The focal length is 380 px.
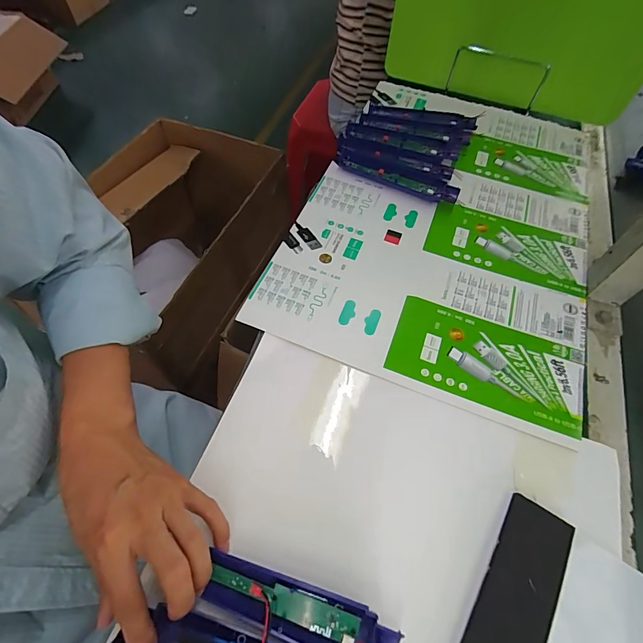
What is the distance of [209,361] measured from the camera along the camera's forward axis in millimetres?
847

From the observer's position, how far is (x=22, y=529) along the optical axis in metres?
0.303

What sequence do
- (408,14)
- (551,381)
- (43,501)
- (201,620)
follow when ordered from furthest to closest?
(408,14) > (551,381) > (43,501) > (201,620)

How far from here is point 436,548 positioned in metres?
0.318

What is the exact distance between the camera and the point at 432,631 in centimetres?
28.9

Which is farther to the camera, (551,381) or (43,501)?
(551,381)

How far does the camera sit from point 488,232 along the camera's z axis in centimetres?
51.4

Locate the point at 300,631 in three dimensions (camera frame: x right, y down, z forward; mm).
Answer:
(-16, 229, 277)

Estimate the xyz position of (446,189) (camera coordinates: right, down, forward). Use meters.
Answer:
(0.176, -0.185, 0.526)

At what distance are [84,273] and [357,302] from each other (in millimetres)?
274

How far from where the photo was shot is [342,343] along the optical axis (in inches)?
15.84

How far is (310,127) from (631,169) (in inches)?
29.99

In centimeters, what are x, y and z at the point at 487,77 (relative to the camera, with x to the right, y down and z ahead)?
(30.2, -44.4, 68.3)

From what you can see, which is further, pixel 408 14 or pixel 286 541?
pixel 408 14

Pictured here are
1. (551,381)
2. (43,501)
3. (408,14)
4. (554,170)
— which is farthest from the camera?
(408,14)

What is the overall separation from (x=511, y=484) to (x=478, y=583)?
8.8cm

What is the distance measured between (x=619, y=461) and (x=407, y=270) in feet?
0.951

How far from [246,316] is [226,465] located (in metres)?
0.150

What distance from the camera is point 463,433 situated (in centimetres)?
36.5

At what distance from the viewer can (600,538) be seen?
32.4cm

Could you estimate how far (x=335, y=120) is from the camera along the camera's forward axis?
3.313 ft

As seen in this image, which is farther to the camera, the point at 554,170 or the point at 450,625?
the point at 554,170

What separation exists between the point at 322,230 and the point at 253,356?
197mm
